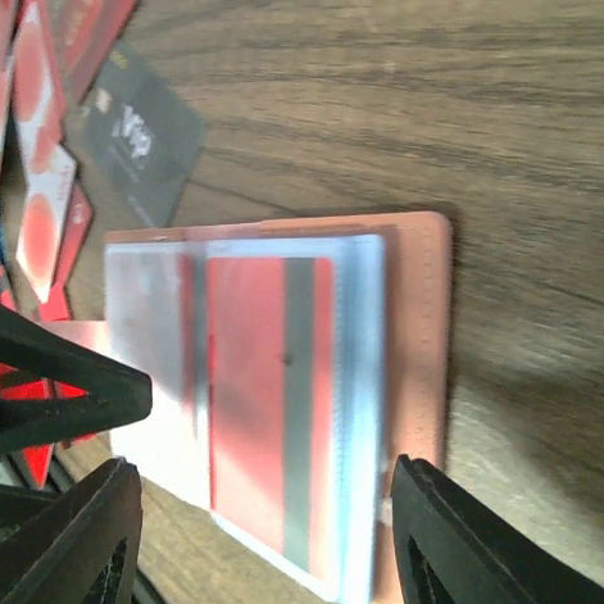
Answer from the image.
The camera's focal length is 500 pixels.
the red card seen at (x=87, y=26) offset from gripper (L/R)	left: 8 centimeters
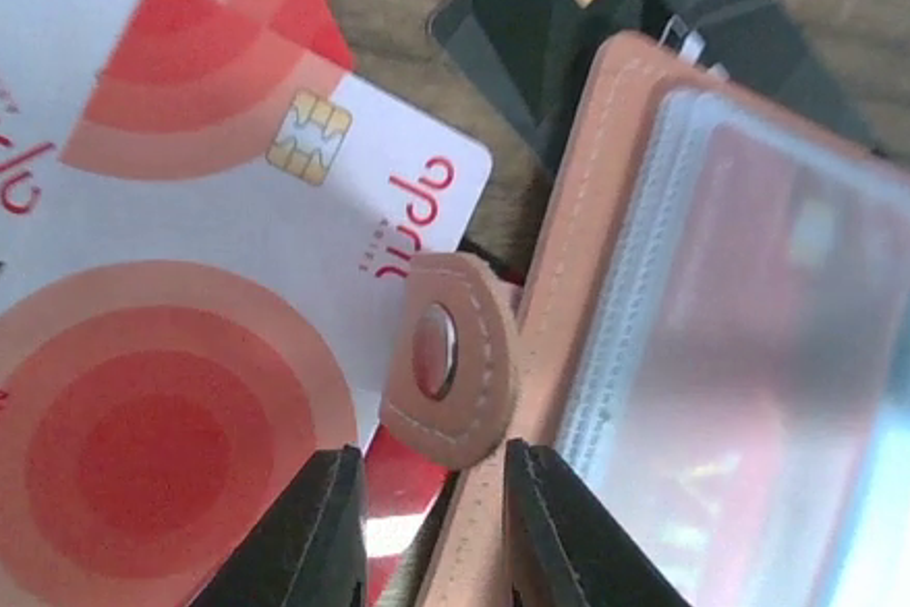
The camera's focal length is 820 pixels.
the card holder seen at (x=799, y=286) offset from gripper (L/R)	right: 6 centimeters
